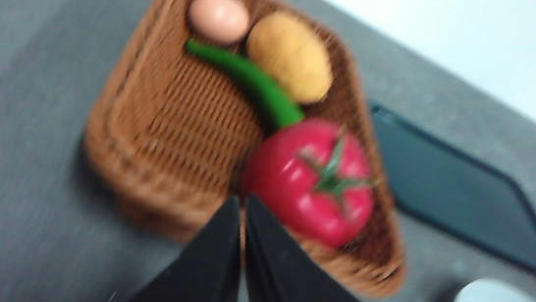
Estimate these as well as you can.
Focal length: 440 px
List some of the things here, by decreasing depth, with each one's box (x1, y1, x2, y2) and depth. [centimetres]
1. yellow potato: [246, 12, 333, 103], 39.3 cm
2. green chili pepper: [186, 38, 304, 131], 35.4 cm
3. red tomato: [241, 119, 373, 247], 25.1 cm

